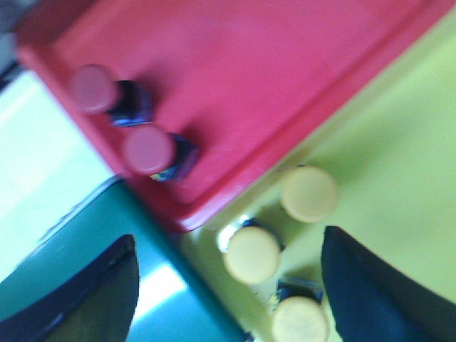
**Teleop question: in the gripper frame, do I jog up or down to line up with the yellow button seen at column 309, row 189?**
Go down.

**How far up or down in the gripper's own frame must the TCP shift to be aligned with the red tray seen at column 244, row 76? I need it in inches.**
Move the gripper 1.3 in up.

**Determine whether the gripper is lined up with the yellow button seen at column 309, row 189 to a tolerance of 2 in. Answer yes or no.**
no

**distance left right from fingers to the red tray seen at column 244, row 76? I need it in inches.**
Maybe 0.6 in right.

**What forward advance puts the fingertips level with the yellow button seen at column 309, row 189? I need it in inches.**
Estimated 4.6 in.

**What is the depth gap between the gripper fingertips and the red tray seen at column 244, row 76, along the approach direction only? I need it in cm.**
I'd say 23.0 cm.

